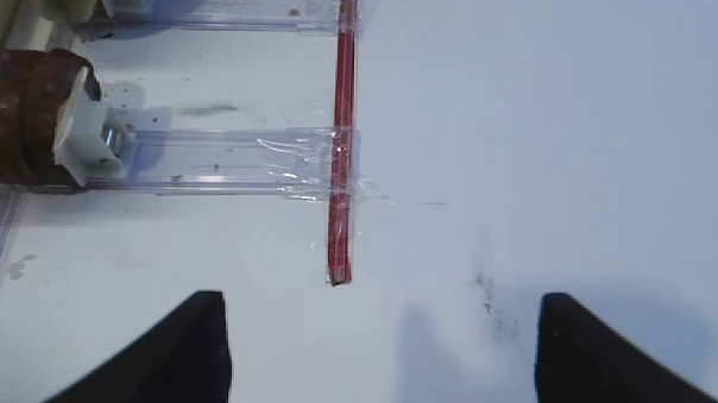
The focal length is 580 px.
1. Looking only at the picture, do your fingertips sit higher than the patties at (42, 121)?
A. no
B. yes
A
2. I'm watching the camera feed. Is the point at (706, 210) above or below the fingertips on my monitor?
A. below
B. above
B
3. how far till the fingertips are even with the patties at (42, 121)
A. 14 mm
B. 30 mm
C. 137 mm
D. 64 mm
C
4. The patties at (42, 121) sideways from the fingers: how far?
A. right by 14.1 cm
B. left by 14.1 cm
B
